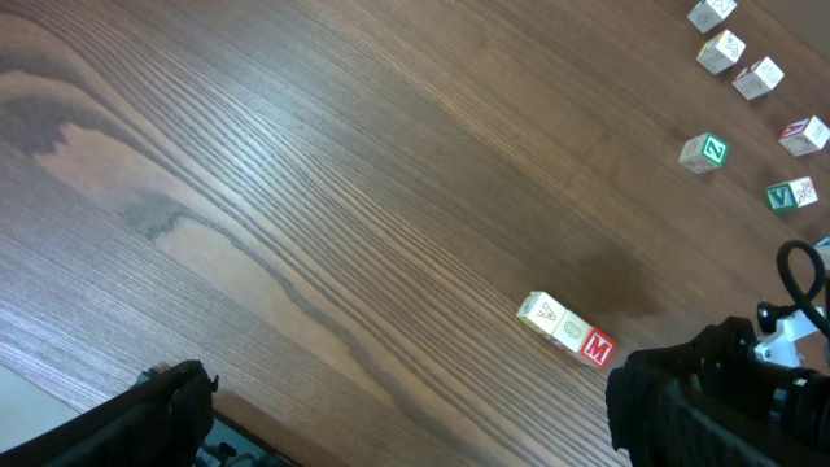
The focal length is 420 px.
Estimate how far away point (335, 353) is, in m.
0.38
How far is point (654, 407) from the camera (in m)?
0.08
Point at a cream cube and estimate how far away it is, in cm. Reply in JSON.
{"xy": [719, 56], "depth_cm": 48.8}
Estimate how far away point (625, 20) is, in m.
0.50
